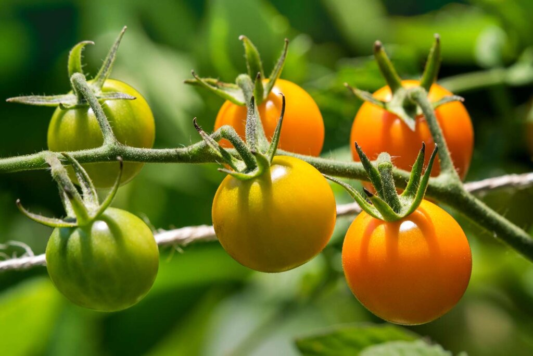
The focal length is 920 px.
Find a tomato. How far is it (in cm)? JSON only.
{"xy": [407, 264], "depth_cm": 19.5}
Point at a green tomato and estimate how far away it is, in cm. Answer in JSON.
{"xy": [104, 261], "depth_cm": 18.8}
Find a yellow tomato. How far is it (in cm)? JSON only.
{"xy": [275, 216], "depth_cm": 19.0}
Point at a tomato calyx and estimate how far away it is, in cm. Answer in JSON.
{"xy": [75, 71], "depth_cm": 21.5}
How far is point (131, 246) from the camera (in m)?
0.191
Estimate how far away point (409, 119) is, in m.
0.232
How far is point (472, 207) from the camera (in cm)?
21.6
